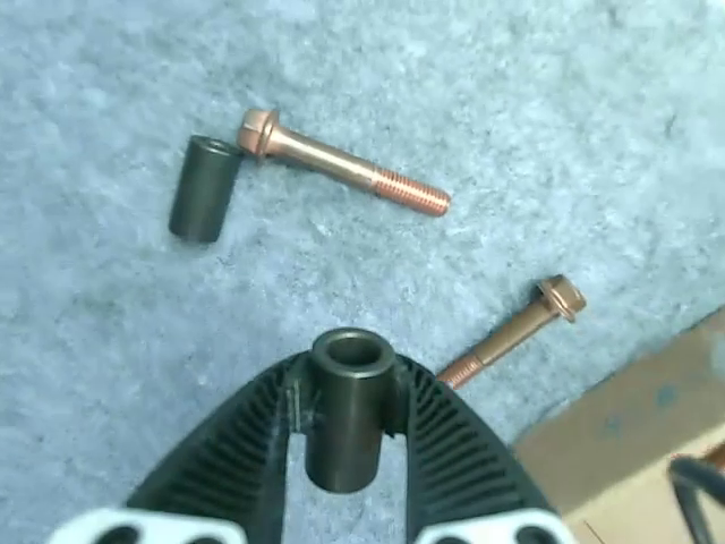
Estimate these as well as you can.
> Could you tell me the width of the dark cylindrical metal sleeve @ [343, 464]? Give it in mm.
15 millimeters
